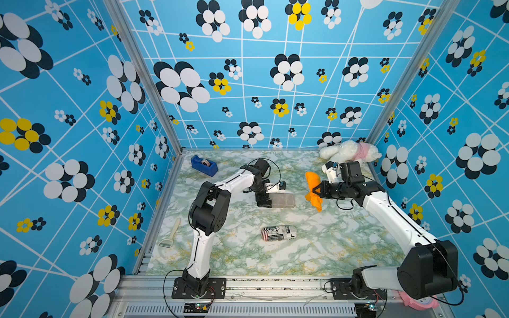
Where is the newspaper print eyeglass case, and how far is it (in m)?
(272, 233), 0.861 m
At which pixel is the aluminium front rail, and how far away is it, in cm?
(134, 296), 74.5 cm
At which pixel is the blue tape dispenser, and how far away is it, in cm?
(210, 168), 106.1 cm
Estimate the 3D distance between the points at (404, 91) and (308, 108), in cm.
44.6
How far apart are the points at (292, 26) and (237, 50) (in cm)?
24.0
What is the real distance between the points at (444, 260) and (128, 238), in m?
1.019
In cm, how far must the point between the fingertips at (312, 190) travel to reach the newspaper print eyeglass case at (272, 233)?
25.8
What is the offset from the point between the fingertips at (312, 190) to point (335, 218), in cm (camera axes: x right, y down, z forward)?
13.5, 14.7, 10.3
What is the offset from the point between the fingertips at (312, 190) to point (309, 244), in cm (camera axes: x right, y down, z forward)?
-0.9, 24.1, 2.4
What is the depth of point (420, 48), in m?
0.800
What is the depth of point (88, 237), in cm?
63.3
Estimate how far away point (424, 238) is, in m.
0.437
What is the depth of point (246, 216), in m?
0.947
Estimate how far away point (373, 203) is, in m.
0.547
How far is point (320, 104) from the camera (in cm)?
103.0
